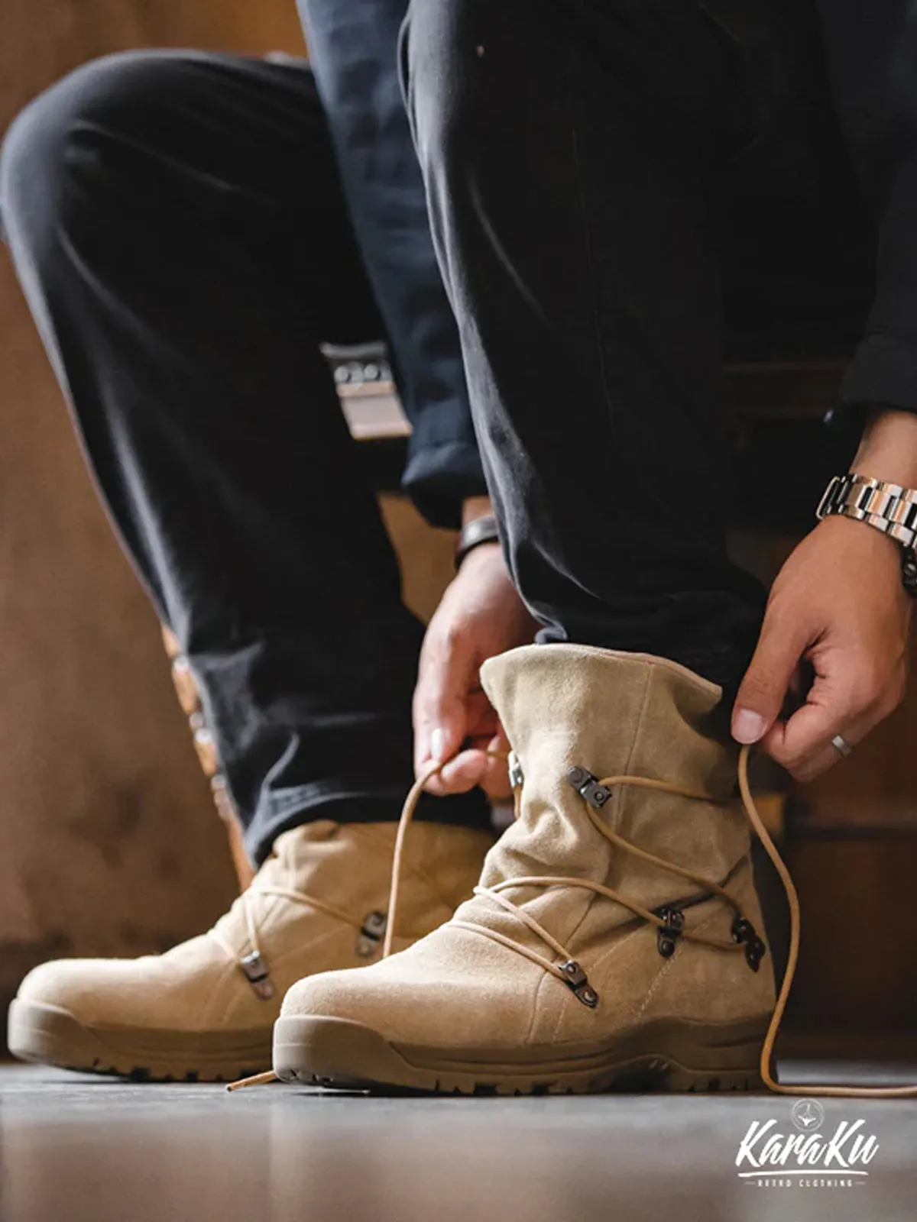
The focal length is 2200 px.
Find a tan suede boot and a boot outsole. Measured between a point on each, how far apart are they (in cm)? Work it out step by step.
Tan suede boot: at (575, 910), depth ≈ 131.6 cm
Boot outsole: at (516, 1074), depth ≈ 127.9 cm
Difference in the image plane ≈ 9.8 cm
Depth difference = 131.6 - 127.9 = 3.7 cm
Straight-line distance = √(difference in the image plane² + depth difference²) = √(9.8² + 3.7²) = 10.5 cm
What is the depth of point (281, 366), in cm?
165.5
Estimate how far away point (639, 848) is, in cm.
134.4
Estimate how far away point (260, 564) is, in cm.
160.8
